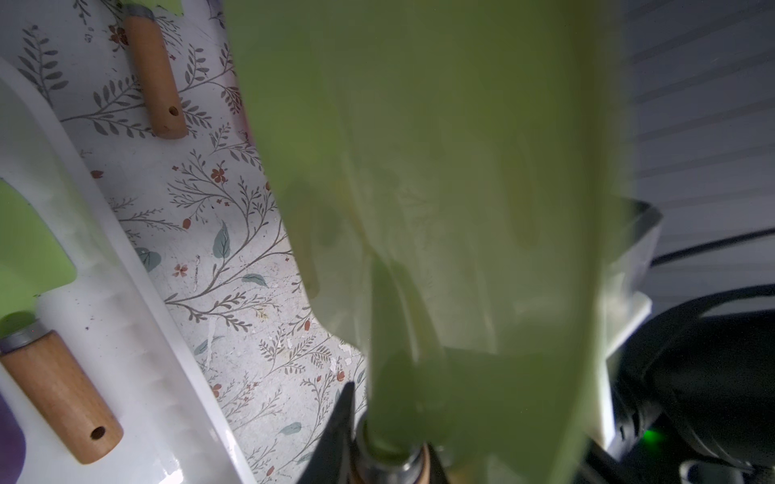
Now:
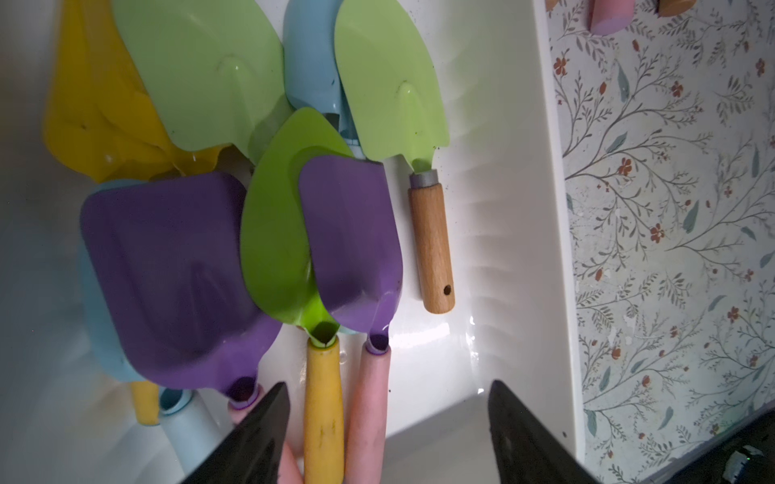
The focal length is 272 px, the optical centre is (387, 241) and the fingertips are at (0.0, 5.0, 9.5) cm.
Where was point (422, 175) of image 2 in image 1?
[9, 337]
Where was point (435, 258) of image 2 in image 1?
[62, 412]
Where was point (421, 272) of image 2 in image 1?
[55, 429]
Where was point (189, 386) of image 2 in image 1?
out of view
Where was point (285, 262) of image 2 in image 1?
out of view
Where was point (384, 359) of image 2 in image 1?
out of view
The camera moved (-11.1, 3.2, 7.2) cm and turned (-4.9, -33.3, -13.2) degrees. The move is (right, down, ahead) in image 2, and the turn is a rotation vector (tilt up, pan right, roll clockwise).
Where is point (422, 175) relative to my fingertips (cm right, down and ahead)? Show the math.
Match in image 1: (9, 337)
Lens distortion: small
Without the rotation = (9, 337) rotated by (4.9, 33.3, 13.2) degrees = (280, 240)
Disparity in x = 280 - 422 = -142 px
Pixels from centre = 280 - 387 = -107 px
Depth = (focal length * move right - pixels from centre * move ahead) / disparity = (272 * (-11.1) - (-107) * 7.2) / (-142) = (-3019.2 - (-770.4)) / (-142) = -2248.8 / (-142) = 15.8 cm
Right of the camera: about 2.0 cm
Down from the camera: about -3.6 cm
From the fingertips = (right, down, depth) - fingertips = (2.0, -3.6, 15.8) - (0.0, 5.0, 9.5) = (2.0, -8.6, 6.3) cm
Between the fingers? no
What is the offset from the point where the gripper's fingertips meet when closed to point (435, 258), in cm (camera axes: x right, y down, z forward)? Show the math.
Match in image 1: (62, 412)
Lens distortion: small
Without the rotation = (62, 412) rotated by (4.9, 33.3, 13.2) degrees = (294, 295)
Disparity in x = 294 - 435 = -141 px
Pixels from centre = 294 - 387 = -93 px
Depth = (focal length * move right - pixels from centre * move ahead) / disparity = (272 * (-11.1) - (-93) * 7.2) / (-141) = (-3019.2 - (-669.6)) / (-141) = -2349.6 / (-141) = 16.7 cm
Right of the camera = (x - centre x) * depth / focal length = (435 - 387) * 16.7 / 272 = 2.9 cm
Down from the camera = (y - centre y) * depth / focal length = (258 - 241) * 16.7 / 272 = 1.0 cm
From the fingertips = (right, down, depth) - fingertips = (2.9, 1.0, 16.7) - (0.0, 5.0, 9.5) = (2.9, -4.0, 7.2) cm
Between the fingers? no
